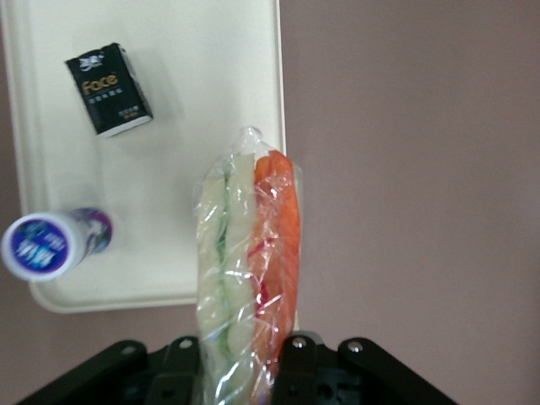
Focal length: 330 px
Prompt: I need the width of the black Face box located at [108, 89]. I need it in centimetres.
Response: 5.1 cm

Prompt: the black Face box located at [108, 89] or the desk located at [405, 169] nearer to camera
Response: the black Face box

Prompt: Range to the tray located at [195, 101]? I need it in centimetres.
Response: 34.0 cm

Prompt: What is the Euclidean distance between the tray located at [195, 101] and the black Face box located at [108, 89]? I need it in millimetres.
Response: 82 mm

